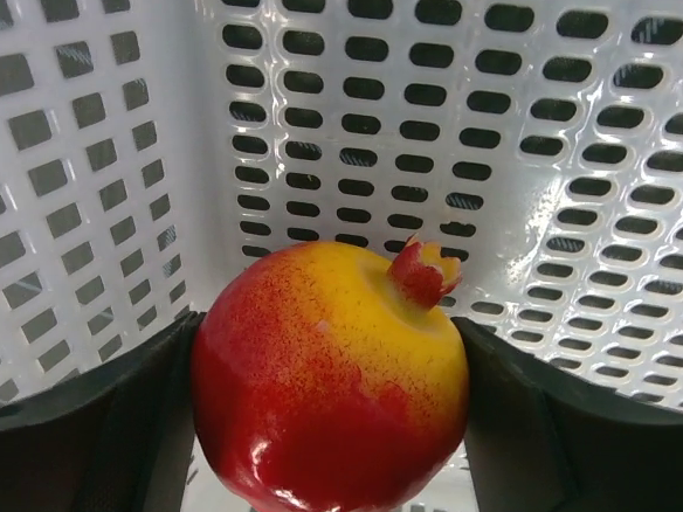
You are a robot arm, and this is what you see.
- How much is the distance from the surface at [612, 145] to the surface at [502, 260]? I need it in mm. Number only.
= 43
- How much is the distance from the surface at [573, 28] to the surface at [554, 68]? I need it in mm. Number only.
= 9
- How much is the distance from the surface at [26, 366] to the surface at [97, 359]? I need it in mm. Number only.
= 20
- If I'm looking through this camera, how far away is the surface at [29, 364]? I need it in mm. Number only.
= 107
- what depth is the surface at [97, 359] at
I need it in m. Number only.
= 0.125
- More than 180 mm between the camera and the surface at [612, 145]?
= no
